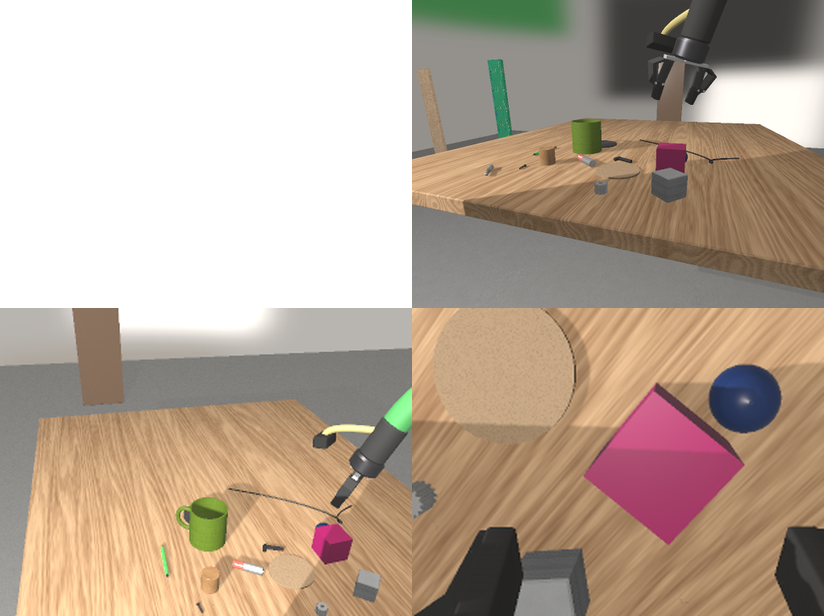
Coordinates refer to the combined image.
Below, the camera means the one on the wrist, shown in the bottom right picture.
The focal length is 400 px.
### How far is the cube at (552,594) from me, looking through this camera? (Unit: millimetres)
Measured from the camera, the cube at (552,594) is 254 millimetres away.

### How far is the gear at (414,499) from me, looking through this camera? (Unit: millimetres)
Measured from the camera, the gear at (414,499) is 275 millimetres away.

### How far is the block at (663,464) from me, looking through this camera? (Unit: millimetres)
Measured from the camera, the block at (663,464) is 205 millimetres away.

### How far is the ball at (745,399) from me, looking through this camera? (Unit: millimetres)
Measured from the camera, the ball at (745,399) is 210 millimetres away.

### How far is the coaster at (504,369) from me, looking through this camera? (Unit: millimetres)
Measured from the camera, the coaster at (504,369) is 257 millimetres away.

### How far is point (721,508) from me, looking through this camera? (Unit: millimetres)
Measured from the camera, point (721,508) is 269 millimetres away.

